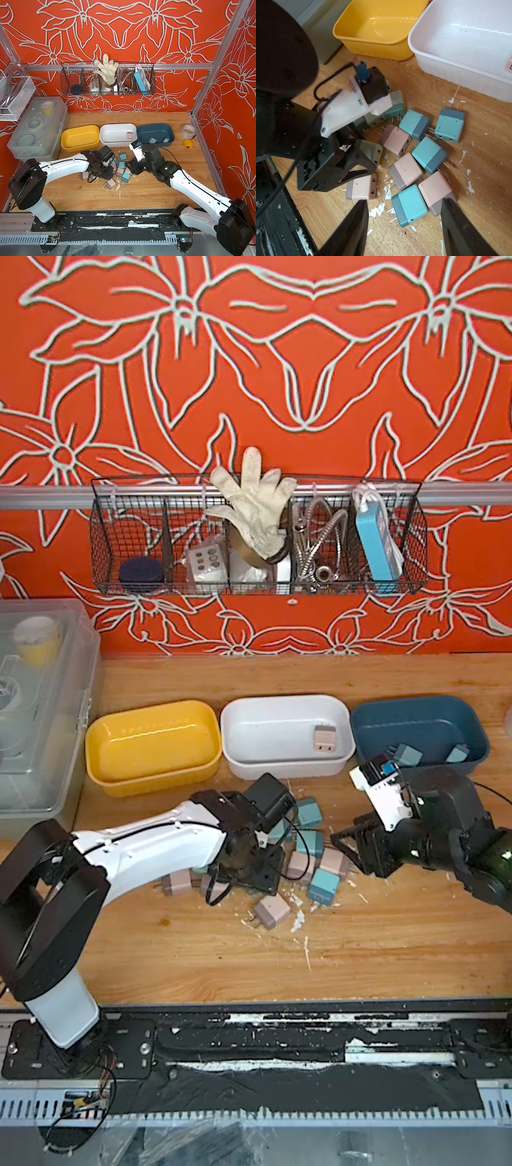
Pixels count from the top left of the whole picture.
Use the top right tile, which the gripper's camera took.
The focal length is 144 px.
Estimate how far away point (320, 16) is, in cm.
37.3
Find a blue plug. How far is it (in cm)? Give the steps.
Location: (409, 206)
Opposite edges: (395, 212), (423, 198)
Size in pixels = √((423 - 395)² + (212 - 198)²) = 31 px
Real size ≈ 4.5 cm
Depth = focal length × real size / size in pixels = 144 × 4.5 / 31 = 20.9 cm
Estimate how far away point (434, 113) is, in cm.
28.1
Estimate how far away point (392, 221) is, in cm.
23.2
